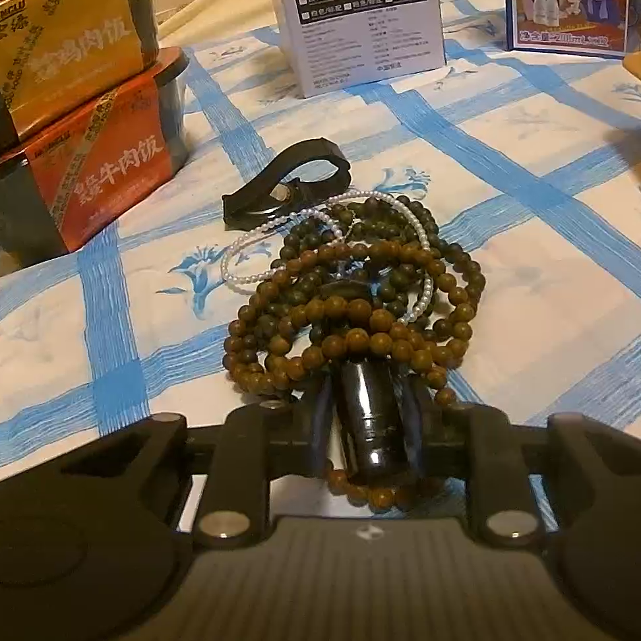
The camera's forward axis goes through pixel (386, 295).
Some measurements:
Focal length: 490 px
### Relative to the camera, where is the black hair clip? Axes are x right, y down, z forward; units are metres.
-0.048, -0.046, 0.288

